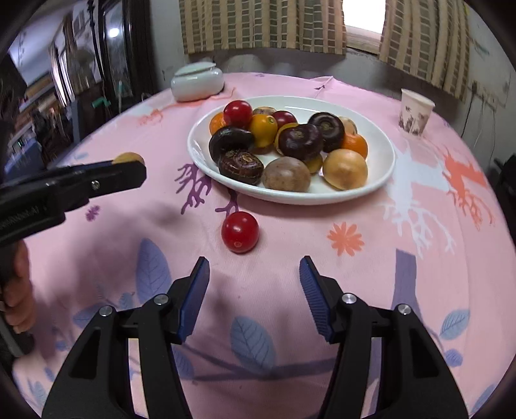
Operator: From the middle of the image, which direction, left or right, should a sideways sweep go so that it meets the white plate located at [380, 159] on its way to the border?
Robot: Right
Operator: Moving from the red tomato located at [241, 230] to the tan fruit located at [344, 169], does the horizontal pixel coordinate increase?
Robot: Yes
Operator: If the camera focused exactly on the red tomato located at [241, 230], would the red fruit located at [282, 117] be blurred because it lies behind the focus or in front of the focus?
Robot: Behind the focus
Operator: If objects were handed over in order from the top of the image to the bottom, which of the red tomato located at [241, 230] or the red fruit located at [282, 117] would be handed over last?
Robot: The red tomato
